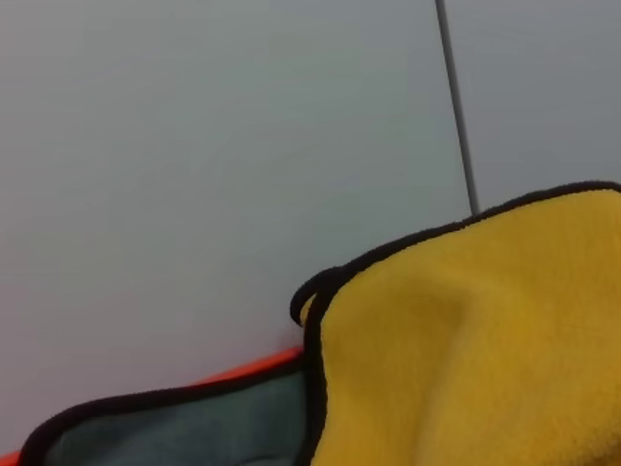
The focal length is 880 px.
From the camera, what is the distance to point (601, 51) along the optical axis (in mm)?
459

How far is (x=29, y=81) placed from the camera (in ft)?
1.106

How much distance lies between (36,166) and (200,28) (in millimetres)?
90

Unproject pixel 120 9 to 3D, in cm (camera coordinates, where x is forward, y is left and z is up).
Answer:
(35.3, 7.7, 9.1)

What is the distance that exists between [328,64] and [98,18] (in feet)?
0.338

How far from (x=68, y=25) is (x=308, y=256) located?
0.459 ft

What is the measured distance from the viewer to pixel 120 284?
1.158 ft

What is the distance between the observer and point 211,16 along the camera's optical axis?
0.370m

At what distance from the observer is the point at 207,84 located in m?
0.368

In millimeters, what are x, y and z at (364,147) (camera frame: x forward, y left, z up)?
(399, -24, 39)

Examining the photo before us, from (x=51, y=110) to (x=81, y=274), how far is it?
6.6 cm

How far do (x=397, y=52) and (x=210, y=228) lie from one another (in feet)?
0.401

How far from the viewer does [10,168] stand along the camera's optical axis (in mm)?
335

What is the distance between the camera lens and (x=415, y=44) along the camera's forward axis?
0.413 metres

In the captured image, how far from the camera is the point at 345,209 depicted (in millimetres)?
396

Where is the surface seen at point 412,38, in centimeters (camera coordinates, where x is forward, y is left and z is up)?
(41.2, -4.7, 9.1)

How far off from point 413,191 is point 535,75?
3.67 inches

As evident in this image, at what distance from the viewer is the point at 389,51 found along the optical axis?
40.5 cm
